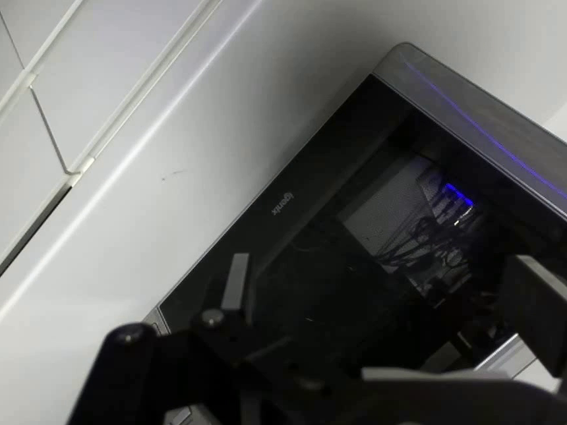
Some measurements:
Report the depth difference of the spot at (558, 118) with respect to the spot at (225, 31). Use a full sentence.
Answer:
Compared with the spot at (225, 31), the spot at (558, 118) is farther from the lens by 38.0 centimeters.
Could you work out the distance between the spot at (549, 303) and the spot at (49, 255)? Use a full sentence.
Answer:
The distance separating the spot at (549, 303) and the spot at (49, 255) is roughly 38.5 centimeters.
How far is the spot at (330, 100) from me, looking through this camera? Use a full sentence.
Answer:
The estimated depth of the spot at (330, 100) from the camera is 46.2 centimeters.
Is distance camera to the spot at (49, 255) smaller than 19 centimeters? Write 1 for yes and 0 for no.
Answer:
0
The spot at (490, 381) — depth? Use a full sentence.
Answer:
The camera depth at the spot at (490, 381) is 9.9 centimeters.
